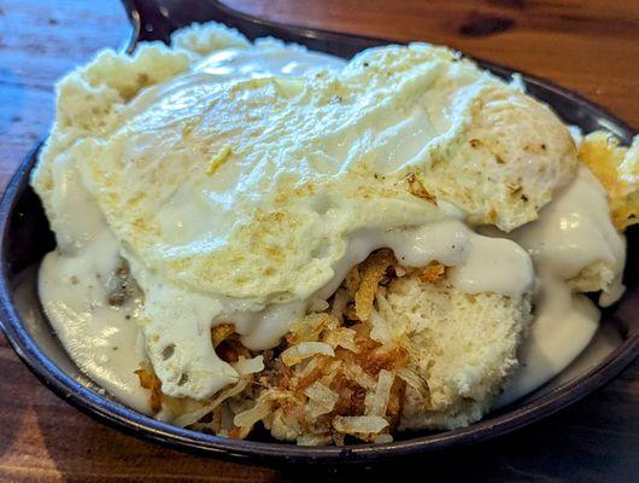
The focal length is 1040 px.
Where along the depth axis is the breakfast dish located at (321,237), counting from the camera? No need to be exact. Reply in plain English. Along the camera's viewing axis, the breakfast dish located at (321,237) is 29 cm out.
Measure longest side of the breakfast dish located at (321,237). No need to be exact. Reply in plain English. End to end, the breakfast dish located at (321,237) spans about 17 cm.
